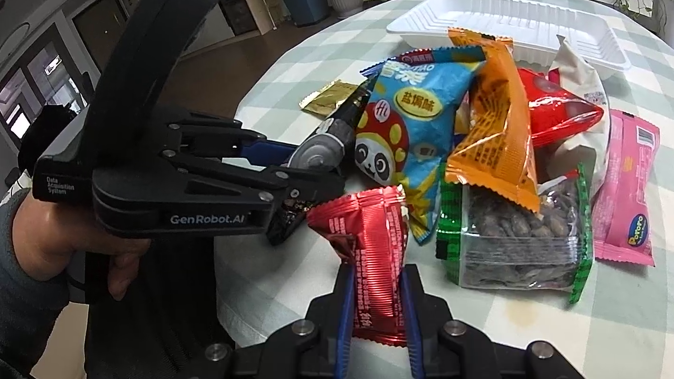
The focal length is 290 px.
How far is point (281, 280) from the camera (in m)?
0.161
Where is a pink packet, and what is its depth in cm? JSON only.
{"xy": [618, 215], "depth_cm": 11.6}
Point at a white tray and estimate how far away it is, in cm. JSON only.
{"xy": [534, 25], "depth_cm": 31.6}
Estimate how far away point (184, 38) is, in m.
0.078
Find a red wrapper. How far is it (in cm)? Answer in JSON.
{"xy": [366, 224], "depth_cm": 11.5}
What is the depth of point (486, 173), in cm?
10.9
